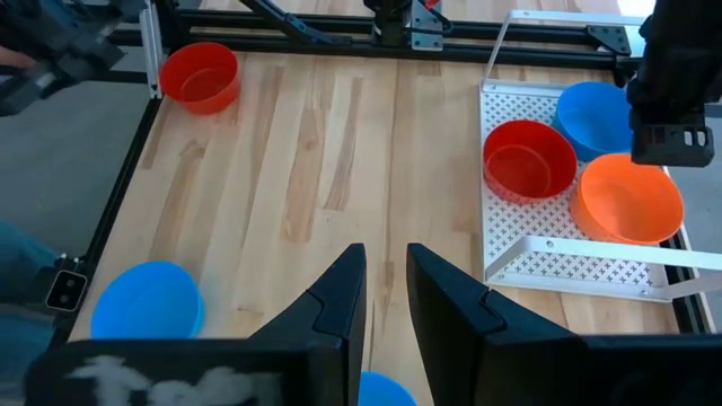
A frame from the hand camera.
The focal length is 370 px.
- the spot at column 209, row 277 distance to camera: 46.5 cm
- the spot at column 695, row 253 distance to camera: 32.4 cm
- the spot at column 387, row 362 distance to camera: 42.0 cm
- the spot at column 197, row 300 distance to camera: 41.6 cm
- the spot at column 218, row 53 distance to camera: 57.4 cm
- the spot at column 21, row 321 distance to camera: 43.8 cm
